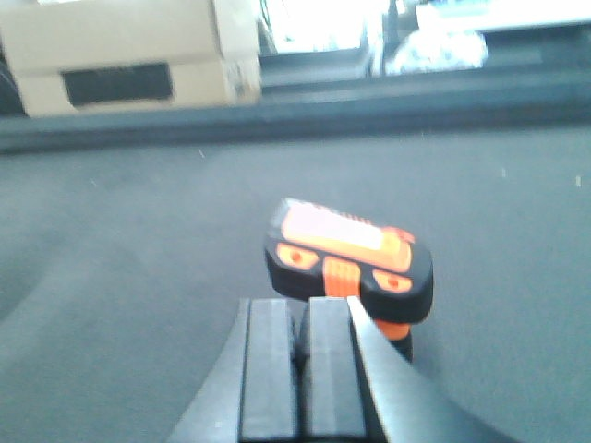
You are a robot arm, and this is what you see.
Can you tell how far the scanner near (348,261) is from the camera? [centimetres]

27.7 cm

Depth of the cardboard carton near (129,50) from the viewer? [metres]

0.923 m

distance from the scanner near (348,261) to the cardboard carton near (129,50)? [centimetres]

81.7 cm

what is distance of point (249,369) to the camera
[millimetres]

91 mm

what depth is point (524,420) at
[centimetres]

35.0 cm

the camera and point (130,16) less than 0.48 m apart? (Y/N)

N

